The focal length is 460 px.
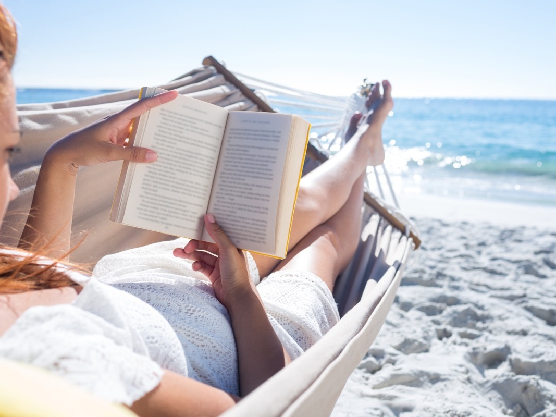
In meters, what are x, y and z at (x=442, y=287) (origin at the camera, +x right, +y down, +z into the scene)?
(0.81, 0.39, 2.27)

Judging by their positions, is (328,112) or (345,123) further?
(328,112)

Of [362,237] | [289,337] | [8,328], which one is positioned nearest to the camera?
[8,328]

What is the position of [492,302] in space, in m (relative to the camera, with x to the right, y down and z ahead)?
(0.98, 0.42, 2.09)

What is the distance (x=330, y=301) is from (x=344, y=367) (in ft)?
1.20

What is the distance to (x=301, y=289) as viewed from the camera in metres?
1.09

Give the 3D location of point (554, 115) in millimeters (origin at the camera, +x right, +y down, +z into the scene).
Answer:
(9833, -3288, 16300)

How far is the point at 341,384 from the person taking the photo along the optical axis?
0.78m

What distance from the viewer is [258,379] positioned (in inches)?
30.5

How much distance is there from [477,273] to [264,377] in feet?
6.49

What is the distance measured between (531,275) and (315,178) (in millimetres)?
1573

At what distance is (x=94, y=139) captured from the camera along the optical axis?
35.5 inches

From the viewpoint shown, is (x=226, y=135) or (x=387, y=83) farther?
(x=387, y=83)

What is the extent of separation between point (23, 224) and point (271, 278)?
0.63 m

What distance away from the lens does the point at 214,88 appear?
2.12 meters

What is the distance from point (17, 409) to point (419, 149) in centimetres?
950

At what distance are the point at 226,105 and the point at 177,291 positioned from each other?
1.39 metres

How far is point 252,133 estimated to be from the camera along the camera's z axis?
35.6 inches

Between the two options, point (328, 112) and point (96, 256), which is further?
point (328, 112)

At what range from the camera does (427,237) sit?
317 cm

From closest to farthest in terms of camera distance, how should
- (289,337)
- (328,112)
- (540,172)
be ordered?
1. (289,337)
2. (328,112)
3. (540,172)

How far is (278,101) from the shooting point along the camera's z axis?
8.36 ft

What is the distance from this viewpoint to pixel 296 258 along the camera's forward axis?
1264 mm
